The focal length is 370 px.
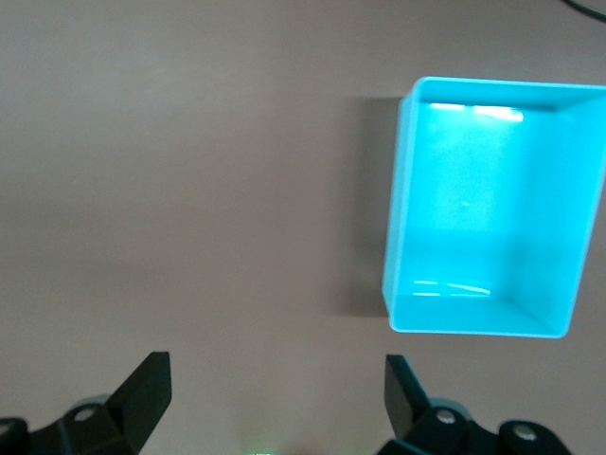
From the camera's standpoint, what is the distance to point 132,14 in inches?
19.44

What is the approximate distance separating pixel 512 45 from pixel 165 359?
58.4 centimetres

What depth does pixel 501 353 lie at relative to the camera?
60.8 cm

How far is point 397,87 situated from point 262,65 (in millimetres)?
191

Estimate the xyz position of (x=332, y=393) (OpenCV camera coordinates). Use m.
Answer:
(0.047, 0.282, 0.625)

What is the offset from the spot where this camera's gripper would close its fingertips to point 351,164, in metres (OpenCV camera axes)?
(0.079, -0.155, 0.376)

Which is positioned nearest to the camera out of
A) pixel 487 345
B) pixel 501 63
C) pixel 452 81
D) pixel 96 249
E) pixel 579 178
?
pixel 452 81

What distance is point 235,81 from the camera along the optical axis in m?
0.51

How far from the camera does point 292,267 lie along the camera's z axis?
57.5cm

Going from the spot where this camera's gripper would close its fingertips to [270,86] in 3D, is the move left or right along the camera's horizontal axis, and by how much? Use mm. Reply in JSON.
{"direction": "left", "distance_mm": 38}

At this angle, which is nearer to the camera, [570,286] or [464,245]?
[570,286]

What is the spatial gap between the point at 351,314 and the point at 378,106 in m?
0.32

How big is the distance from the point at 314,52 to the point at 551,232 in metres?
0.42

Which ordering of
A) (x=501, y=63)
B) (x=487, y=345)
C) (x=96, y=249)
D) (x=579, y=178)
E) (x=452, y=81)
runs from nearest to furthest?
(x=452, y=81)
(x=579, y=178)
(x=501, y=63)
(x=96, y=249)
(x=487, y=345)

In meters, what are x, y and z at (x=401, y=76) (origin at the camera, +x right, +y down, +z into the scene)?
(0.136, -0.215, 0.513)

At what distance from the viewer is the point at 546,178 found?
53.3 cm

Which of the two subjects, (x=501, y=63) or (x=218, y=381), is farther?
(x=218, y=381)

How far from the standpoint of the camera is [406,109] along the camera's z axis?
47.9 centimetres

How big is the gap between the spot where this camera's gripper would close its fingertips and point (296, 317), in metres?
0.44

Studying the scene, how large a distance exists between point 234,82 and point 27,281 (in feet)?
1.48

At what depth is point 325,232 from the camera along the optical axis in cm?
56.3

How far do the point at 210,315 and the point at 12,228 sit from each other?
1.081 feet

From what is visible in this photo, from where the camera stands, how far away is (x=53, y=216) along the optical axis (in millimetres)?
554

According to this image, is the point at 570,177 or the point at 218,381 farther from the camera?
the point at 218,381

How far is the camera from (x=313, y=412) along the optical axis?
0.63 m

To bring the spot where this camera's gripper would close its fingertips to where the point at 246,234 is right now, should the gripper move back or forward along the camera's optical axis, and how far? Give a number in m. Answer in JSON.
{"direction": "forward", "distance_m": 0.399}

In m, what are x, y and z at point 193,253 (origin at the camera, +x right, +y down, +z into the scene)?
(-0.173, 0.038, 0.569)
